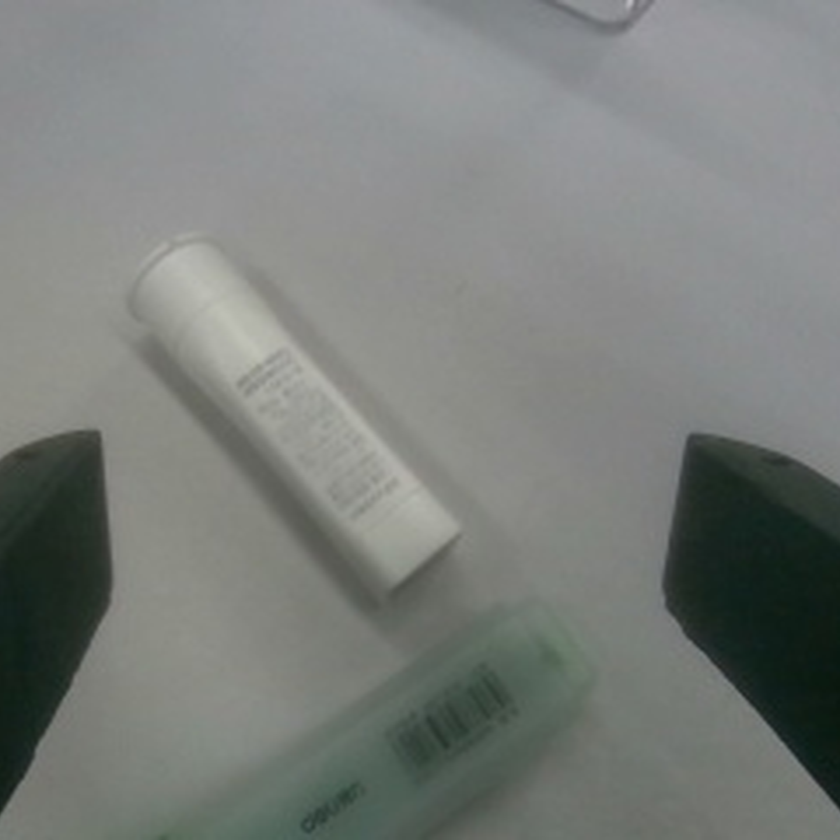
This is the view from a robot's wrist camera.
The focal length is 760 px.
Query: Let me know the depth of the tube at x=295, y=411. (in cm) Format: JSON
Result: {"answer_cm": 15.4}
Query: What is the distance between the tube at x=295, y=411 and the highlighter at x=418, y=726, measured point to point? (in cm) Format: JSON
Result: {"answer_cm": 6.3}
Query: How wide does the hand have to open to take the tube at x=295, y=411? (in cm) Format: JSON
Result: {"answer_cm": 2.0}
